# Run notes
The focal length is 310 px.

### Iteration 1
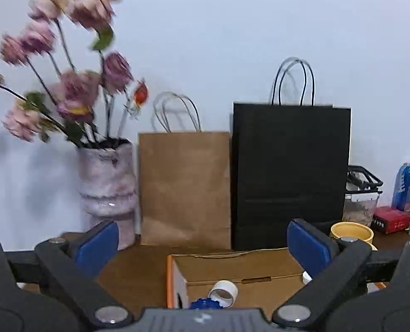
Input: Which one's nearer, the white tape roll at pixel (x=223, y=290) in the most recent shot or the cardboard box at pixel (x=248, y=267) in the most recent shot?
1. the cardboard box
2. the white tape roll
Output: 2
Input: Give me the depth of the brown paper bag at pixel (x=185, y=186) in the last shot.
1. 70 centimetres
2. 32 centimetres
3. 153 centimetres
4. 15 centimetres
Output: 1

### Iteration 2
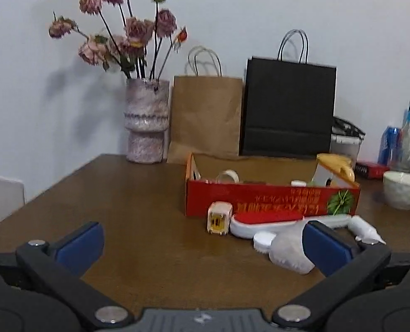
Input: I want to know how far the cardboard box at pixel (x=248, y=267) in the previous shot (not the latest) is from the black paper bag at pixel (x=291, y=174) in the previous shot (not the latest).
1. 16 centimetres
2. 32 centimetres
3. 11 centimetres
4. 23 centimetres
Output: 4
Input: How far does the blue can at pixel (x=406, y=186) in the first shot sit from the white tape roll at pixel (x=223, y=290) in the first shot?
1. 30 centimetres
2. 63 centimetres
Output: 2
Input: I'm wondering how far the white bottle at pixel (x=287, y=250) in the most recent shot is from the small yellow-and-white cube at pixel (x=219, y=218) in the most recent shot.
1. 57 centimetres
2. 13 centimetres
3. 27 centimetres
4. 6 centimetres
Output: 2
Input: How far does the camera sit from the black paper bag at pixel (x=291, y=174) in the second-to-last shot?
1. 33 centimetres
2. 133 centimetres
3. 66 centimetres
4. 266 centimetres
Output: 3
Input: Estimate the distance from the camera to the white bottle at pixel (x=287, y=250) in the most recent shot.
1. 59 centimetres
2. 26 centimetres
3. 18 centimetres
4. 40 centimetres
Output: 4
